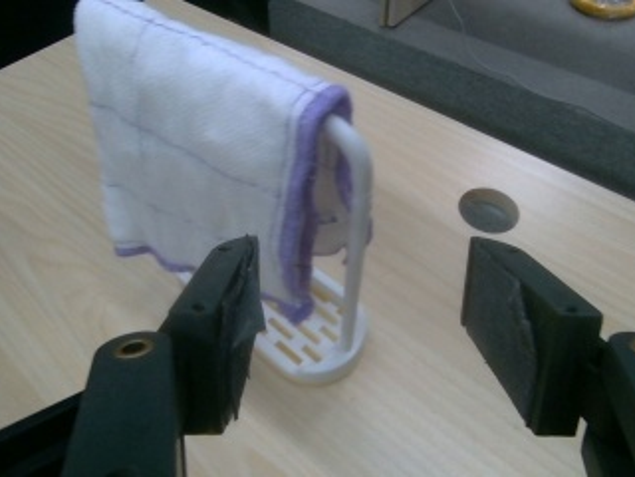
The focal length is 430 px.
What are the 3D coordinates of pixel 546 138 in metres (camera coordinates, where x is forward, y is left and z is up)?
(1.305, -0.701, 0.306)

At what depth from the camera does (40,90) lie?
19.07 inches

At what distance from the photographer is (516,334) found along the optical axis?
0.264 ft

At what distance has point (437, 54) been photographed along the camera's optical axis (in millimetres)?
1578

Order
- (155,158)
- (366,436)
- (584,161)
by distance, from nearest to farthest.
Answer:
(155,158)
(366,436)
(584,161)

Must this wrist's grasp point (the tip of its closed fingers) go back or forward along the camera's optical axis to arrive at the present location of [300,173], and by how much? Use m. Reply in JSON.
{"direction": "forward", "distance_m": 0.034}

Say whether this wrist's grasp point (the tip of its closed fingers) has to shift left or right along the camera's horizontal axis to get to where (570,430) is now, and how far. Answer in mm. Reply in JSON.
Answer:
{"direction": "right", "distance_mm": 34}

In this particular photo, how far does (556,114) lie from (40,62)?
4.593 ft

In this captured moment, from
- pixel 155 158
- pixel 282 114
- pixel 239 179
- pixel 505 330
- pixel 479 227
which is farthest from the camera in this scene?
pixel 479 227

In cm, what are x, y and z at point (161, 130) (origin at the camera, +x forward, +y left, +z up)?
(17.7, 6.4, 4.4)

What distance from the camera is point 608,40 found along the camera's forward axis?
159.2 centimetres

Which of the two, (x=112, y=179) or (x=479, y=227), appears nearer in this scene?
(x=112, y=179)

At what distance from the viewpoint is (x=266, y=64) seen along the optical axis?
0.151 m

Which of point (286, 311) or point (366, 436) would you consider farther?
point (366, 436)

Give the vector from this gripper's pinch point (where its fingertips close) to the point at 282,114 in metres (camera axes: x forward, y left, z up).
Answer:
(0.029, 0.021, 0.047)

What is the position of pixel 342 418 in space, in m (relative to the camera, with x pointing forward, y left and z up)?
(0.268, -0.016, -0.112)

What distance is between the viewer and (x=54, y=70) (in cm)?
50.6

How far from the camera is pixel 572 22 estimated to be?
167.3 centimetres

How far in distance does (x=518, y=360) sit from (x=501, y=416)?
217 mm

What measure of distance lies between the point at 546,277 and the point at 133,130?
17.3cm

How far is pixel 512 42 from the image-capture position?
5.283ft

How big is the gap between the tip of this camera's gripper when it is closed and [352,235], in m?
0.065

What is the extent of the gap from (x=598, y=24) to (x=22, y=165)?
6.595ft

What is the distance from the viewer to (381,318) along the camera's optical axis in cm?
30.7

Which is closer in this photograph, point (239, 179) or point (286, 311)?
point (239, 179)

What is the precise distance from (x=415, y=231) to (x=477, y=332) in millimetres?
259

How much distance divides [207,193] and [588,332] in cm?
14.9
